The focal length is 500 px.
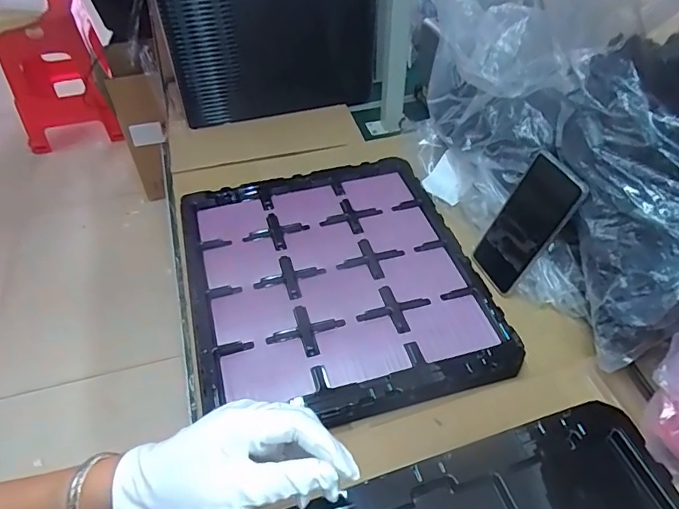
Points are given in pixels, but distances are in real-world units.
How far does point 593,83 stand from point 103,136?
74.46 inches

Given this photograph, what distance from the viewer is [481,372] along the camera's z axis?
523 millimetres

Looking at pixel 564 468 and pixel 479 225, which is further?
pixel 479 225

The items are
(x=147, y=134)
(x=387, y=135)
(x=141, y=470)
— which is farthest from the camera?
(x=147, y=134)

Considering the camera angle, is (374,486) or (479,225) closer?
(374,486)

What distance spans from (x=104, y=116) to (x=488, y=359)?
5.862 ft

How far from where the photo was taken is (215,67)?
1235 millimetres

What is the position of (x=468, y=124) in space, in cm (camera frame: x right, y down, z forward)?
(17.9, -18.0, 69.1)

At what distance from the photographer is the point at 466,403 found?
506mm

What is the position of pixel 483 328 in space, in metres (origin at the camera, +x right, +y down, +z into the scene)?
(0.160, 0.082, 0.556)

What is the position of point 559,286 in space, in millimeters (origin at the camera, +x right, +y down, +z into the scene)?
(261, 38, 590)

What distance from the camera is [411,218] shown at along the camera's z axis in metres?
0.681

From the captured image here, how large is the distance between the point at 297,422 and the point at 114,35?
5.659 ft

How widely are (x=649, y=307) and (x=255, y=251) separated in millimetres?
438

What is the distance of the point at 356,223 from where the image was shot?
677 millimetres

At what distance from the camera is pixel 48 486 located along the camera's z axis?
0.350 metres

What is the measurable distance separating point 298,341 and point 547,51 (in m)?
0.486

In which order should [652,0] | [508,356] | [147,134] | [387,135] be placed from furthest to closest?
[147,134] > [387,135] > [652,0] > [508,356]

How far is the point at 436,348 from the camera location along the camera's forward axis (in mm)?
537

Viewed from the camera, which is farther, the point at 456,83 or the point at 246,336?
the point at 456,83

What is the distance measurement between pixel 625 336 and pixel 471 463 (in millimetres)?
226

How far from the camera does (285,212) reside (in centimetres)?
68.0

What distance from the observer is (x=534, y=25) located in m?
0.620
